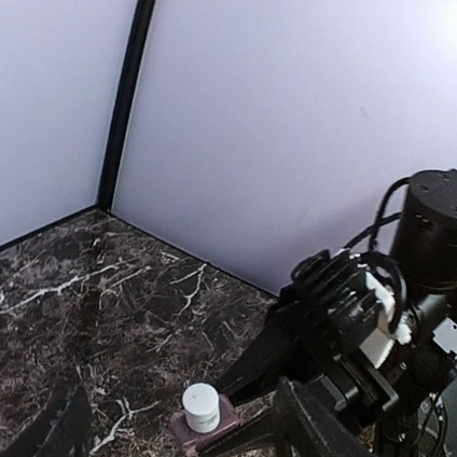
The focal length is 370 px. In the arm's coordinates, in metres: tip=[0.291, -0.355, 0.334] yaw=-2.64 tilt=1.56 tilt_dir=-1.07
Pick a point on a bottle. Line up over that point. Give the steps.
Bottle: pixel (208, 416)
Spot straight below the gripper: below the picture
Offset right in the picture: about 0.024 m
Offset up in the picture: about 0.032 m
Picture right, in the arm's axes = (cos(yaw), sin(yaw)) = (cos(-2.64), sin(-2.64)) = (-0.877, -0.481)
Picture up, in the arm's axes = (-sin(yaw), cos(yaw)) = (0.481, -0.877)
Move = offset right * picture right + offset up * picture up = 0.024 * (-0.877, -0.481) + 0.032 * (0.481, -0.877) = (-0.006, -0.040) m
New position = tip + move = (0.291, -0.355) + (-0.006, -0.040) = (0.285, -0.395) m
Length of the move = sqrt((-0.006)^2 + (-0.040)^2) = 0.040 m
Lined up to begin with (within 0.02 m)? 0.040 >= 0.02, so no
